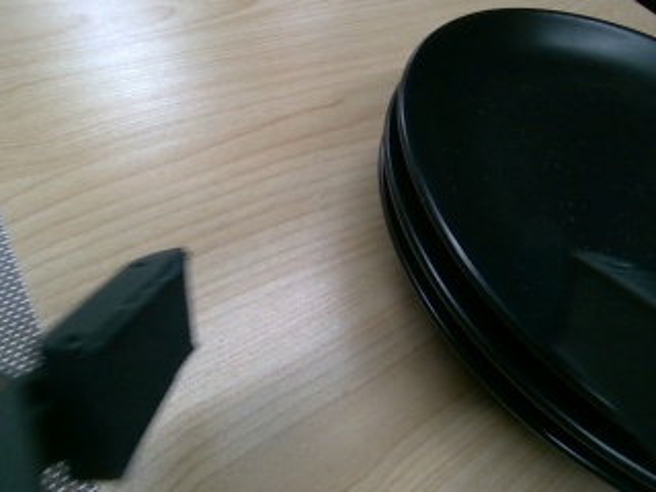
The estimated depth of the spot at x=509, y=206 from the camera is 162 mm.
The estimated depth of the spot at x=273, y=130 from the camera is 198 mm.
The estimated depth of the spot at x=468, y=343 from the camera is 122 mm.
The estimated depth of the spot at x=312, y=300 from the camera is 155 mm.
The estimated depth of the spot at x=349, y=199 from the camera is 184 mm.
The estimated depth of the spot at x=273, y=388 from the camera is 136 mm.
